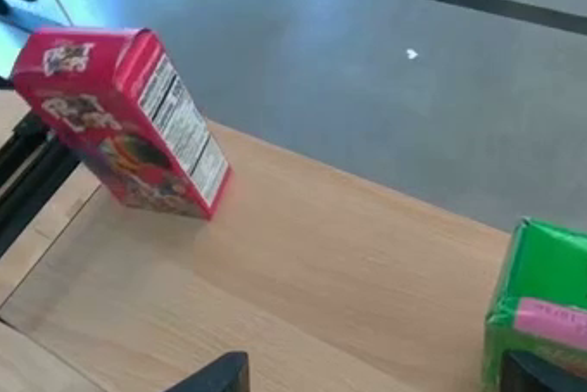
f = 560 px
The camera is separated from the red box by 27.3 cm.
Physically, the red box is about 13.2 cm in length.
